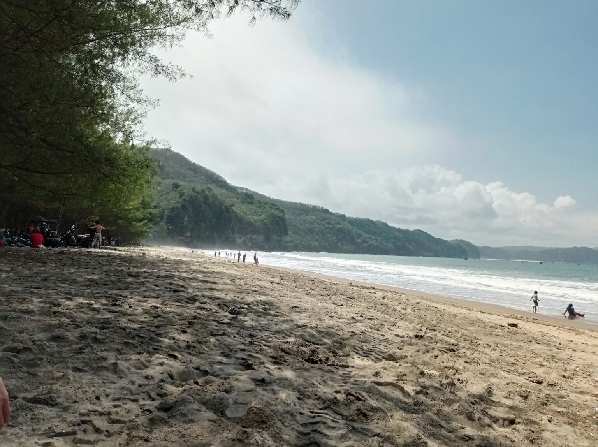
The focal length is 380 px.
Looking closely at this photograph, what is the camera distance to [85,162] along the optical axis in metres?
8.34

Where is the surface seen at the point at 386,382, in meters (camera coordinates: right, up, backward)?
(0.83, -1.52, -3.58)

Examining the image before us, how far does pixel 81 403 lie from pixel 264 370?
1.49 metres

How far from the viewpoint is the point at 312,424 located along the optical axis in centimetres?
262

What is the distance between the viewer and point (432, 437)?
2.74 m

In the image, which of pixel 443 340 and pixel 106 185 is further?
pixel 106 185

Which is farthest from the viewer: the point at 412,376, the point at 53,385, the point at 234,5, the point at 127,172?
the point at 127,172

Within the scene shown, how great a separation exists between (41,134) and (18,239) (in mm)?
14370

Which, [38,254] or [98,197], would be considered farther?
[98,197]

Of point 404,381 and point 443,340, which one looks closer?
point 404,381

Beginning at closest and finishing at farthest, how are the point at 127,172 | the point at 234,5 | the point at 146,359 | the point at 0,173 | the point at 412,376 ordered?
the point at 0,173 < the point at 146,359 < the point at 412,376 < the point at 234,5 < the point at 127,172

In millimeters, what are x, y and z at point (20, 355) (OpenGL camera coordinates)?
(-2256, -1069, -3039)

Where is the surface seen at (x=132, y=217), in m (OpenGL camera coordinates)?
(-14.15, 0.51, -31.88)

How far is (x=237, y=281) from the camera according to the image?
918cm

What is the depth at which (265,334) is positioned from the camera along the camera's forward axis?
4715 millimetres

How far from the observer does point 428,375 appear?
401 centimetres

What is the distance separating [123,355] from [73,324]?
3.20 ft

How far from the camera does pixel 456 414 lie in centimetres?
320

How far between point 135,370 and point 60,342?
2.94 ft

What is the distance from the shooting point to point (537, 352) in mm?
7266

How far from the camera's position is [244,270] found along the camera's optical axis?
45.8 ft

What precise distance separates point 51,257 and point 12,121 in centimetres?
686

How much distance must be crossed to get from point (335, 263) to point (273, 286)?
48.6m
